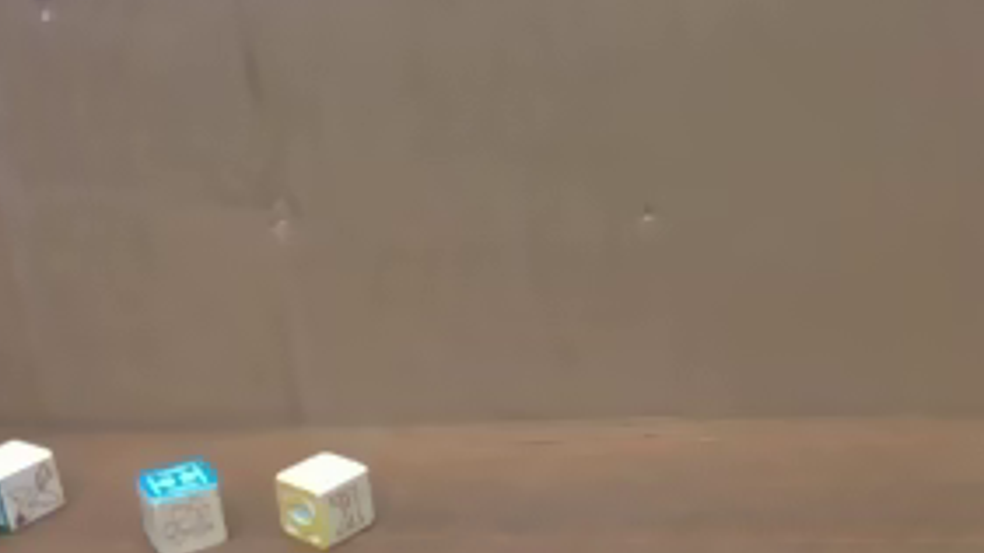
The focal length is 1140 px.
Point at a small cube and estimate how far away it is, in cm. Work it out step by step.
Position in the image: (323, 502)
Opposite edges: (278, 509), (367, 492)
Apparent size = √((367 − 278)² + (509 − 492)²) = 91 px
Physical size ≈ 4.1 cm
Depth = focal length × physical size ÷ apparent size = 1140 × 4.1 ÷ 91 = 51.4 cm
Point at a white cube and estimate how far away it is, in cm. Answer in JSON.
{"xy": [12, 474], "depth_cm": 52.3}
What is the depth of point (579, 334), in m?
0.621
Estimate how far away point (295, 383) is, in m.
0.636
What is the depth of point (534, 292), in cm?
61.2
